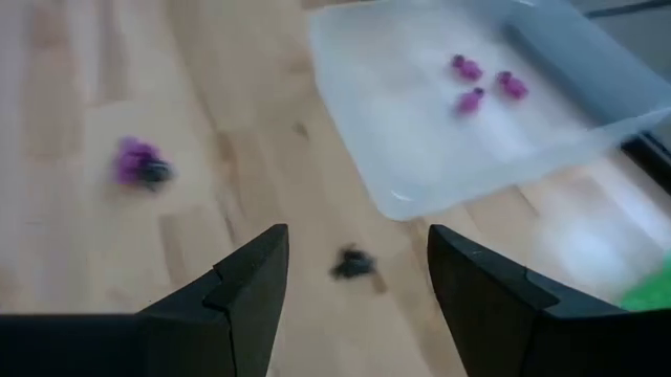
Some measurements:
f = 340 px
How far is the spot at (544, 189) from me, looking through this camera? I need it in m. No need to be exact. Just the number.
0.29
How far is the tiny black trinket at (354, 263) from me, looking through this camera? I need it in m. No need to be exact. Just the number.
0.24
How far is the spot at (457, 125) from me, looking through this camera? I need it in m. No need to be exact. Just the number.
0.32
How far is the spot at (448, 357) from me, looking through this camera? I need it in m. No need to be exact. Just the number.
0.21
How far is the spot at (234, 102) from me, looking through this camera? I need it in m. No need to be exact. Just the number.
0.31
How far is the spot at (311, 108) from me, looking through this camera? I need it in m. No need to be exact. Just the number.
0.31
